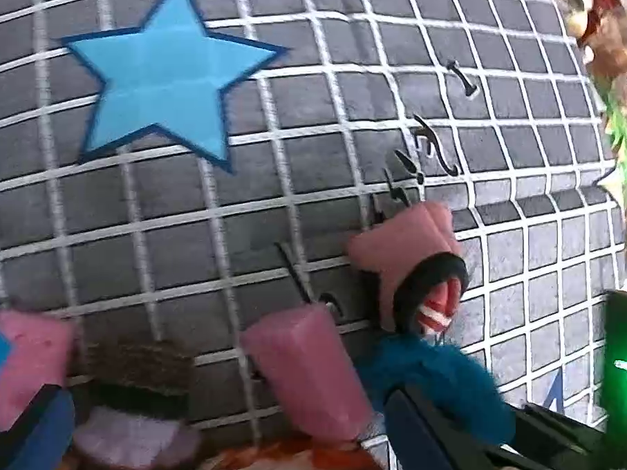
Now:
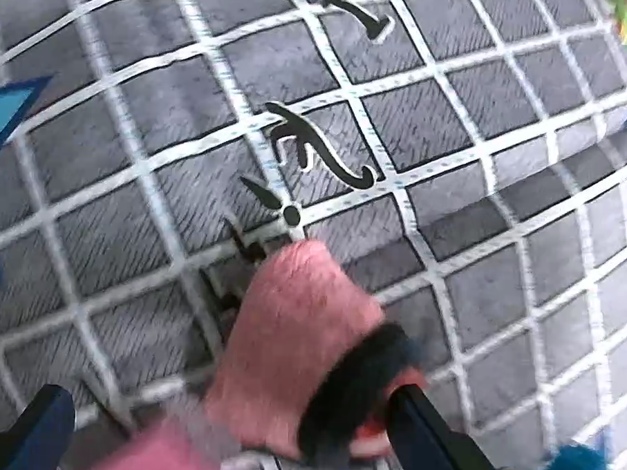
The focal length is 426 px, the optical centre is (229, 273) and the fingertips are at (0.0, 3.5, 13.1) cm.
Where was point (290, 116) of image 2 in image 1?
[424, 125]
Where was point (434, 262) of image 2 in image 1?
[482, 225]
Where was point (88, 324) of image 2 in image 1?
[296, 211]
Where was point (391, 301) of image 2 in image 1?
[461, 239]
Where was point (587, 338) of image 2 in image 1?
[554, 302]
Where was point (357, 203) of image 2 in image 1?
[449, 183]
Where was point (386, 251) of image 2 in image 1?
[460, 213]
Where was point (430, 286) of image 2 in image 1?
[479, 237]
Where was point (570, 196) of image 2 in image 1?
[554, 212]
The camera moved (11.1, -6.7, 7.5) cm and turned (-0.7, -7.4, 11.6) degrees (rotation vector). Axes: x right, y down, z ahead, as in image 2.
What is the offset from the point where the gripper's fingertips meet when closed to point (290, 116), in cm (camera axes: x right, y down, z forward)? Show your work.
Same point in image 1: (424, 125)
Lens distortion: too large to triangulate
Depth ≈ 14.8 cm
Right of the camera ≈ 2.3 cm
Down from the camera ≈ -5.8 cm
From the fingertips = (right, down, depth) - fingertips = (2.3, -5.8, 14.8) - (0.0, 3.5, 13.1) = (2.3, -9.3, 1.7) cm
Between the fingers? no
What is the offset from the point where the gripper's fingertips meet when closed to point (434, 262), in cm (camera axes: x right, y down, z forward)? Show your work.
Same point in image 1: (482, 225)
Lens distortion: too large to triangulate
Depth ≈ 14.8 cm
Right of the camera ≈ 7.8 cm
Down from the camera ≈ -0.4 cm
From the fingertips = (right, down, depth) - fingertips = (7.8, -0.4, 14.8) - (0.0, 3.5, 13.1) = (7.8, -3.9, 1.7) cm
Between the fingers? no
